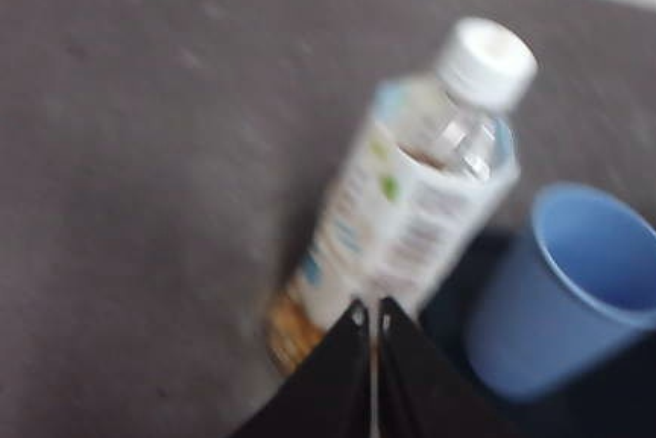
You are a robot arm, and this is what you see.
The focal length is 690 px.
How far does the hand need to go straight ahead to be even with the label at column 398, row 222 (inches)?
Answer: 5.4
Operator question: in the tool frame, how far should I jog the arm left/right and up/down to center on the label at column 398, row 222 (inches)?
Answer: 0.3 right, then 1.9 down
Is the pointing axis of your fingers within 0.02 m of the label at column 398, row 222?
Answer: nope
